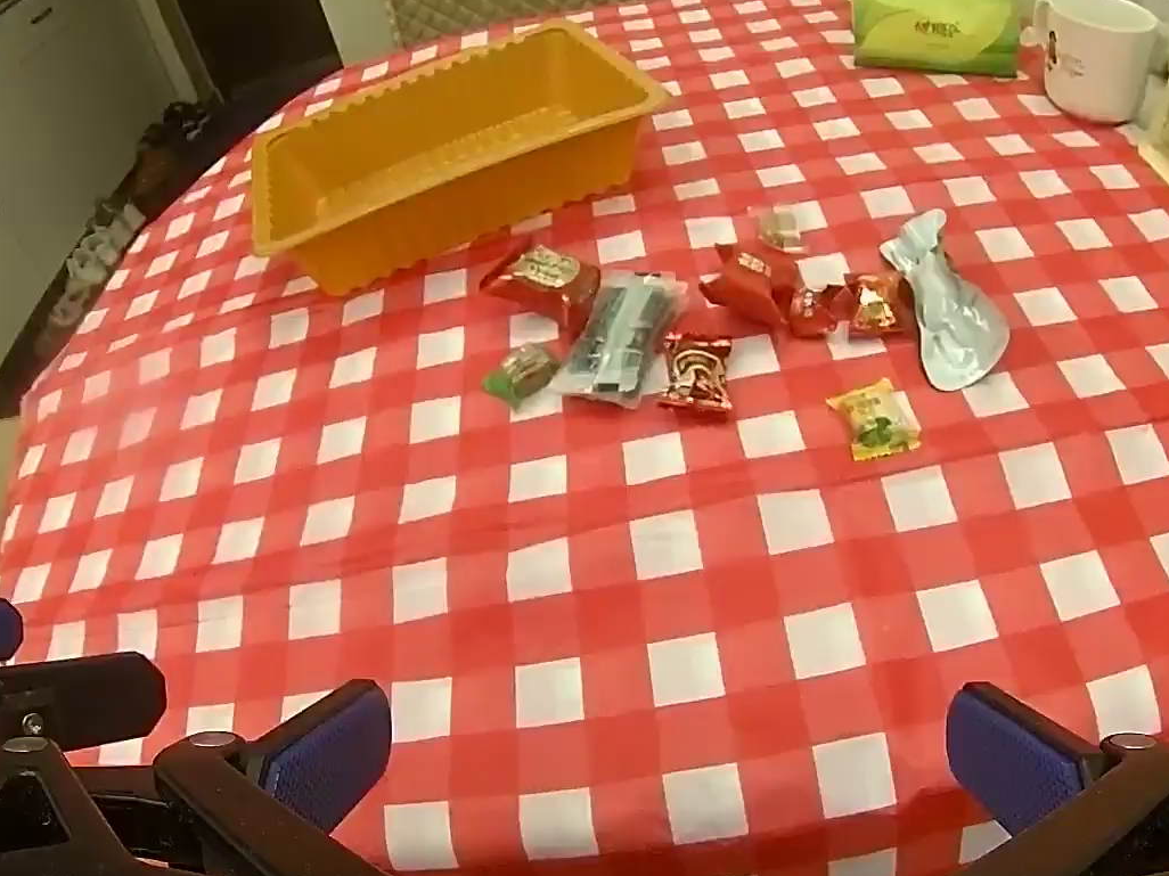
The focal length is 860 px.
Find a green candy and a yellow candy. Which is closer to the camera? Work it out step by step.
Green candy: pixel (521, 371), depth ≈ 42.7 cm
Yellow candy: pixel (874, 417), depth ≈ 37.3 cm
Comparison: 37.3 < 42.7
Answer: yellow candy
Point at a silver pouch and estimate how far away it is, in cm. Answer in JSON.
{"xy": [946, 318], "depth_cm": 40.1}
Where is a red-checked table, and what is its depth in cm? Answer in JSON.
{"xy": [672, 563], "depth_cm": 35.2}
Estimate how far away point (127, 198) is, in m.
2.322
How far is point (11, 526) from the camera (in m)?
0.444
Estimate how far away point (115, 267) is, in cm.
212.7
